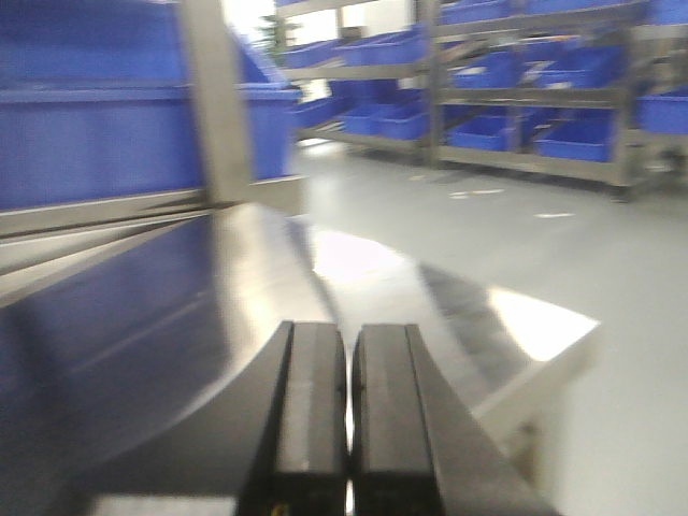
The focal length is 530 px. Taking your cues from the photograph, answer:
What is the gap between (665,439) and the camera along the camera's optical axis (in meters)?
1.290

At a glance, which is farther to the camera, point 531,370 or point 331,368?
point 531,370

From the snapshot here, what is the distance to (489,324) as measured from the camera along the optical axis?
1.302 feet

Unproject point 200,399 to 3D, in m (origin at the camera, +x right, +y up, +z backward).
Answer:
(-0.085, -0.105, -0.347)

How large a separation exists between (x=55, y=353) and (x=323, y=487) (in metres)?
0.412

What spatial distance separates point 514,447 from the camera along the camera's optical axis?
404 mm

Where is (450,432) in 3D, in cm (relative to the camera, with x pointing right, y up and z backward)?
(1.7, -2.9, -8.0)

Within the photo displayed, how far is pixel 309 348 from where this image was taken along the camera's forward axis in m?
0.107

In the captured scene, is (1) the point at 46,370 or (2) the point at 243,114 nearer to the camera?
(1) the point at 46,370

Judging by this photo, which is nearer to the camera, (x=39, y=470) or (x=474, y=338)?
(x=39, y=470)

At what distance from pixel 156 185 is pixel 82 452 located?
0.533 m

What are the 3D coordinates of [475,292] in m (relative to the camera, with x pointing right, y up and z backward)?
(0.117, -0.048, -0.447)

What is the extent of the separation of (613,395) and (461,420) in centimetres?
160.1

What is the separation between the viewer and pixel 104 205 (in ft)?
2.429

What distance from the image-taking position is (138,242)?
687 millimetres

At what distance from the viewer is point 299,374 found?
9.9 centimetres

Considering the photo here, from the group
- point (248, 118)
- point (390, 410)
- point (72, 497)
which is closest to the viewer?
point (72, 497)

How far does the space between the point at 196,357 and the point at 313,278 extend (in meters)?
0.150

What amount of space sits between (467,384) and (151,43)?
0.907m

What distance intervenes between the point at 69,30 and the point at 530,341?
3.042 feet

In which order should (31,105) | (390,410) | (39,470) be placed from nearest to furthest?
(390,410)
(39,470)
(31,105)

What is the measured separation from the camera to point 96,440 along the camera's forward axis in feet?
1.048

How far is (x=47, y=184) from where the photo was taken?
717mm
